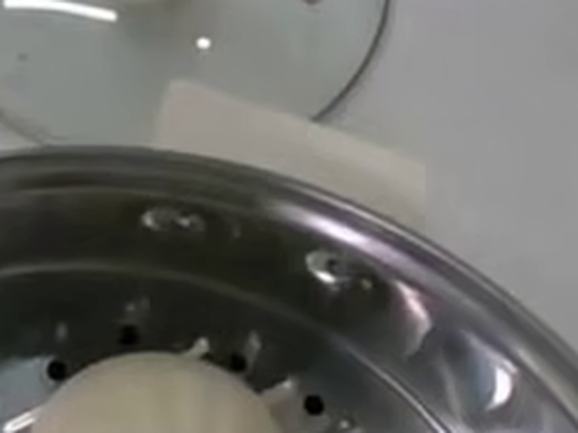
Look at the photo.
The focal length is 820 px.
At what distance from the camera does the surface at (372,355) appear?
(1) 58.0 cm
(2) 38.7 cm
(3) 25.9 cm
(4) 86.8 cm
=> (3) 25.9 cm
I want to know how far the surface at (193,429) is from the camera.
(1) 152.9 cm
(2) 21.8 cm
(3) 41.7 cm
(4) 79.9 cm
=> (2) 21.8 cm
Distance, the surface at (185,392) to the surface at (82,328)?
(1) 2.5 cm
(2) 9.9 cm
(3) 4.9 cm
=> (3) 4.9 cm
